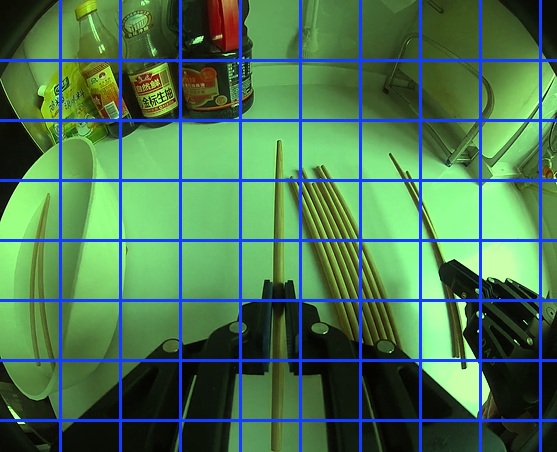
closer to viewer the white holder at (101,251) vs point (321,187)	The white holder at (101,251).
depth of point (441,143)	25 cm.
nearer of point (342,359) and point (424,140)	Point (342,359).
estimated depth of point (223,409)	4 cm.
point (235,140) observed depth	24 cm.
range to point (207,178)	21 cm.
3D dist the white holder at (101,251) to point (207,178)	13 cm.
